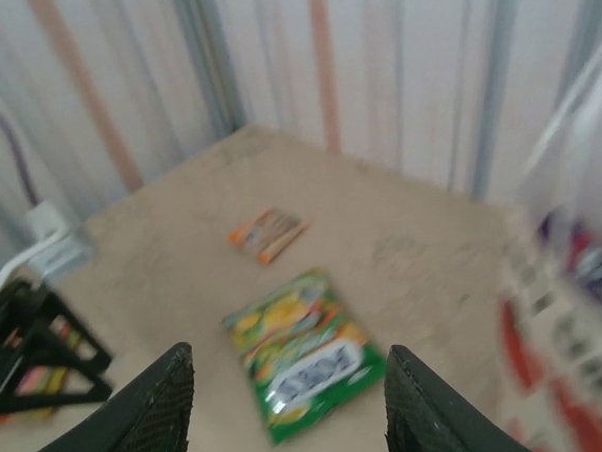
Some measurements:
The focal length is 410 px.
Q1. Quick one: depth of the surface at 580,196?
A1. 0.272 m

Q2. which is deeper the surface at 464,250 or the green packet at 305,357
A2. The surface at 464,250

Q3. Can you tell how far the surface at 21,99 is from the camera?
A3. 0.644 m

